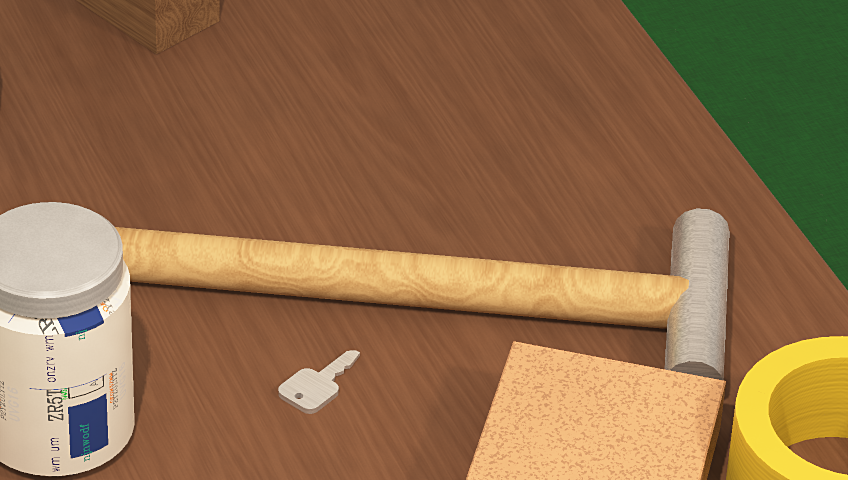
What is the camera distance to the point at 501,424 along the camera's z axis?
4.738ft

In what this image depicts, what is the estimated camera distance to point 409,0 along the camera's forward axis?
1.739 m

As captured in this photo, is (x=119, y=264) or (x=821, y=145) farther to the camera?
(x=821, y=145)

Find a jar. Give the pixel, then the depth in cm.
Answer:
[63, 340], 139.5 cm

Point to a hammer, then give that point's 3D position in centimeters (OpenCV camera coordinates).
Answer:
(469,282), at (2.1, 2.0, 153.0)

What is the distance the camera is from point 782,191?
3.072 metres

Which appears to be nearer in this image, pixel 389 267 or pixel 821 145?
pixel 389 267

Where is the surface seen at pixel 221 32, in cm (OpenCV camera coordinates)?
(-10.5, -10.8, 171.1)

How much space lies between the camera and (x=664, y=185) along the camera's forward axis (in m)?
1.625

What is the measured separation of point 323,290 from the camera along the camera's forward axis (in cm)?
153.6

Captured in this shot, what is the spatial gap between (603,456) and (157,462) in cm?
19.8

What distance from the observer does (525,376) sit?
57.83 inches

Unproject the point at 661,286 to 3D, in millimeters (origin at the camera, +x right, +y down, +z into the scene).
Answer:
(110, 22, 1527)

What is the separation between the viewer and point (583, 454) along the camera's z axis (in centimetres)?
143.1

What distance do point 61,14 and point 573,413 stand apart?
0.417m

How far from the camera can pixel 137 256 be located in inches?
60.55

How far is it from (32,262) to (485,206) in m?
0.289

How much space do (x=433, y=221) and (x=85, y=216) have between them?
232mm

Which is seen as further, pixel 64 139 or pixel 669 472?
pixel 64 139
